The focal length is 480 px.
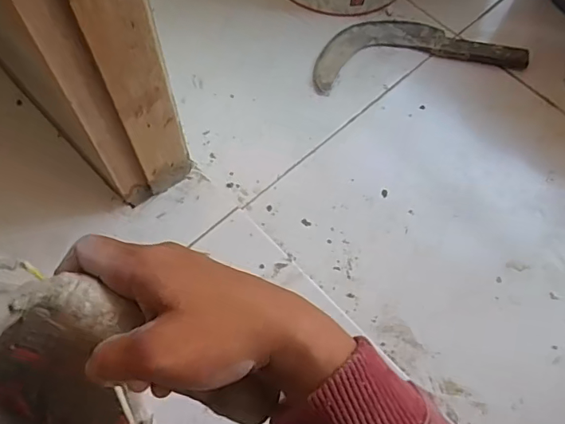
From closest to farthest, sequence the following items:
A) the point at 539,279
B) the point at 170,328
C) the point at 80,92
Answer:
the point at 170,328 → the point at 80,92 → the point at 539,279

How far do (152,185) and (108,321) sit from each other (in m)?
0.424

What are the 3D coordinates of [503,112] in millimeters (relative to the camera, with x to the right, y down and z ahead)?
(348, -156, 764)

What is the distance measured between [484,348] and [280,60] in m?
0.534

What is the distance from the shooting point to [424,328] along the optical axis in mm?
620

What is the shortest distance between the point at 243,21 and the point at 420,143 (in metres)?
0.373

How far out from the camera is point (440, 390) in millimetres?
588

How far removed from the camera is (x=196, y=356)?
0.206 meters

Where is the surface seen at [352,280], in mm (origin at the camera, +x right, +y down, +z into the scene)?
(93, 90, 643)

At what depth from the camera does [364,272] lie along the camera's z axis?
65.0cm

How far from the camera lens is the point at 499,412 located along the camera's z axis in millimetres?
576

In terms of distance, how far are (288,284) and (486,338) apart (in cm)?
26.0

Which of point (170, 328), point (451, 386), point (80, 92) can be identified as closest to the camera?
point (170, 328)

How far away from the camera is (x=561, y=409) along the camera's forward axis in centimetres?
58.0

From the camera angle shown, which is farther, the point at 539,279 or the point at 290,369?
the point at 539,279

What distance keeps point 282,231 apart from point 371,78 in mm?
307

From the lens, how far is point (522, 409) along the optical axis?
0.577 m

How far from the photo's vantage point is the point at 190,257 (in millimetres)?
233

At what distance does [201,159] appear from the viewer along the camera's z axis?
711mm

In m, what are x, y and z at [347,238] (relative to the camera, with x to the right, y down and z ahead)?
(0.090, 0.037, 0.669)

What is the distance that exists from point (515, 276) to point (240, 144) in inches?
16.85

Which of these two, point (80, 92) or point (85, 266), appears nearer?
point (85, 266)
